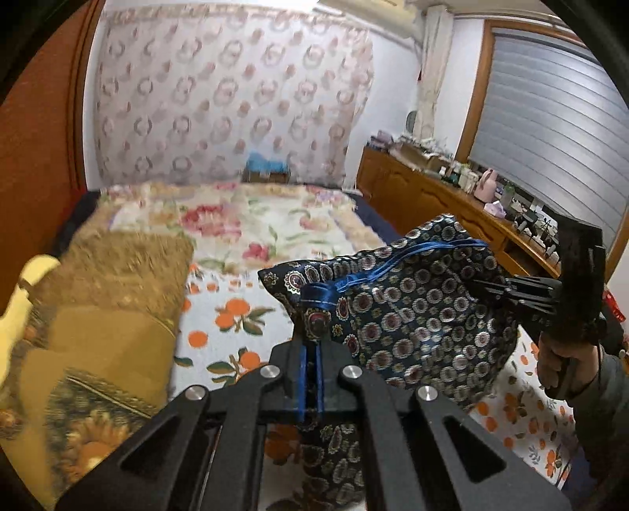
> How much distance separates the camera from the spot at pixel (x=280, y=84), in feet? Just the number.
4.9
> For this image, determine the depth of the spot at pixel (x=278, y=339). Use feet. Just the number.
0.8
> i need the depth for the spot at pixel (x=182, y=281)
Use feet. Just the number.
0.7
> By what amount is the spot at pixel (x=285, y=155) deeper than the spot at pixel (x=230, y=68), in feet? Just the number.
1.9
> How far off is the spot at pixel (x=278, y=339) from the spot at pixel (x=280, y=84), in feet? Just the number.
6.3
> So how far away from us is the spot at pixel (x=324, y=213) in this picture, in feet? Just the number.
3.8
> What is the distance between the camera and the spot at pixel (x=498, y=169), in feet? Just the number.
4.3
